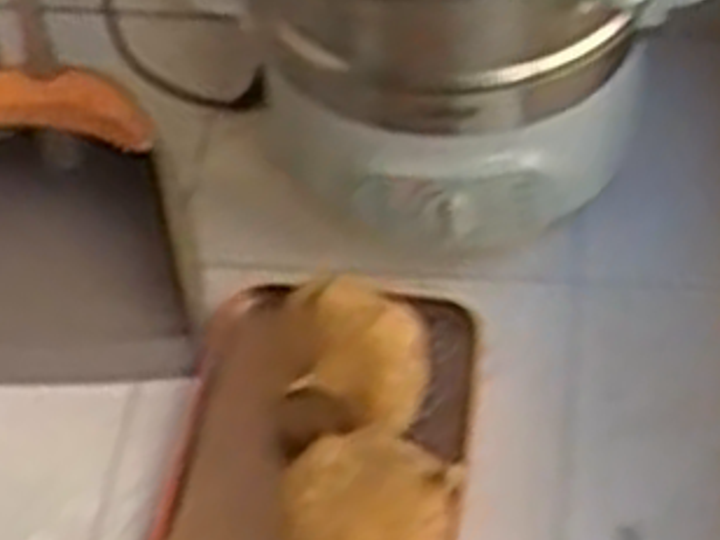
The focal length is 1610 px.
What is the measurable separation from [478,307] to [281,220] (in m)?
0.171

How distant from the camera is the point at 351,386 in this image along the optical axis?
3.350ft

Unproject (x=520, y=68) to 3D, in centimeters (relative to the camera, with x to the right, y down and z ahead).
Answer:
(10.6, -13.3, 106.7)

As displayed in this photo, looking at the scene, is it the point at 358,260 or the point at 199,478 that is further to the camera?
the point at 358,260

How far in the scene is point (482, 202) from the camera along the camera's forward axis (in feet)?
3.629

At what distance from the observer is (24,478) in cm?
109.6

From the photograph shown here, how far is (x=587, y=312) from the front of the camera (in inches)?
44.49

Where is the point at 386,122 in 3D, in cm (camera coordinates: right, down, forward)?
(1.9, -10.1, 110.9)

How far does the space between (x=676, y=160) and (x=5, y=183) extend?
50.4 centimetres

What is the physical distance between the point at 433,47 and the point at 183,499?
13.35 inches

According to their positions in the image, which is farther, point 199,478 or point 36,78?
point 36,78

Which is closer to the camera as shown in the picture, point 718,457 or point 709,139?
point 718,457

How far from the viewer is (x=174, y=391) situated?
111.7 centimetres

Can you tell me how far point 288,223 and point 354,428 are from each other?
271 millimetres

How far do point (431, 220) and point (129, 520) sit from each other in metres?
0.289

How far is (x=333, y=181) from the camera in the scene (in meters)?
1.174

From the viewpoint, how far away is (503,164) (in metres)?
1.097

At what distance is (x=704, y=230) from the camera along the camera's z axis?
45.24 inches

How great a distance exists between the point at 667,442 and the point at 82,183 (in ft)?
1.557

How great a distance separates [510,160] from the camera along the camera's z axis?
43.17 inches

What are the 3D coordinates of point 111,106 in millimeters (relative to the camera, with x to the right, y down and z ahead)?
(-178, -117, 1177)
